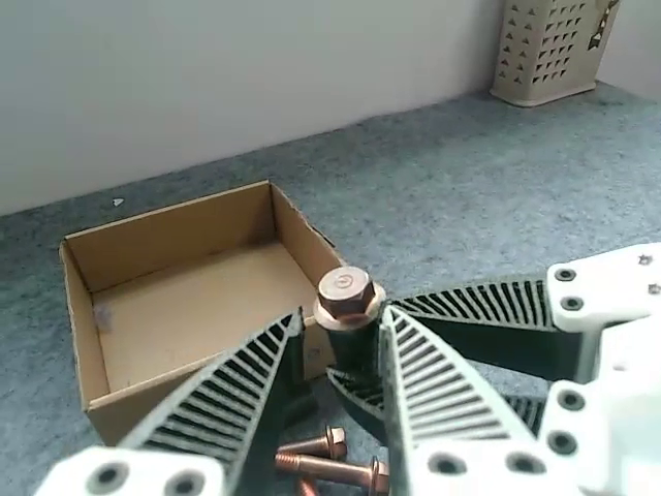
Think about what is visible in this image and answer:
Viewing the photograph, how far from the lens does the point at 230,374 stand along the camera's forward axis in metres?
0.102

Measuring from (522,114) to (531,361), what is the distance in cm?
51.7

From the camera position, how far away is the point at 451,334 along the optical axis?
145 millimetres

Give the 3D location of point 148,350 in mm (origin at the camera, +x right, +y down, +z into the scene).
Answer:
(-118, 66, 302)

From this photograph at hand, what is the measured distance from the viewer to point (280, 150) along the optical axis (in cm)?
51.4

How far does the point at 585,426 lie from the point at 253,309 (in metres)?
0.256

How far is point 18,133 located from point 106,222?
4.01 inches

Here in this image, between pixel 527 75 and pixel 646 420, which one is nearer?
pixel 646 420

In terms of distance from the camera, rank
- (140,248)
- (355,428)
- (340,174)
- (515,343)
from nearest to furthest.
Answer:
(515,343) < (355,428) < (140,248) < (340,174)

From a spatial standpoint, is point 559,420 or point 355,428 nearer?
point 559,420

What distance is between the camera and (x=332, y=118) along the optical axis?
542 millimetres

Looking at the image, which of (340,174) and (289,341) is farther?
(340,174)

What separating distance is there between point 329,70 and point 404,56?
0.098 meters

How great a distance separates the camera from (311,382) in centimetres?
28.4

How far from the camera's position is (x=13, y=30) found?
1.164 ft

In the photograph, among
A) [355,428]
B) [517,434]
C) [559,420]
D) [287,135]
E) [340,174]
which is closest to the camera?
[517,434]

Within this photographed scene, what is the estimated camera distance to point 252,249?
381mm

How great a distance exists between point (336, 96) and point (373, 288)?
434 mm

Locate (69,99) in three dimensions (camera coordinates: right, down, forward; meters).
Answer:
(-0.224, -0.128, 0.401)

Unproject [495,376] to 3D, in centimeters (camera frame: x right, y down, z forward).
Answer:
(10.0, 7.8, 28.5)

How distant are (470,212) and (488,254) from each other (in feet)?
0.193

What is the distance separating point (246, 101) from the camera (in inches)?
18.89

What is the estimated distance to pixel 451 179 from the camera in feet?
1.515
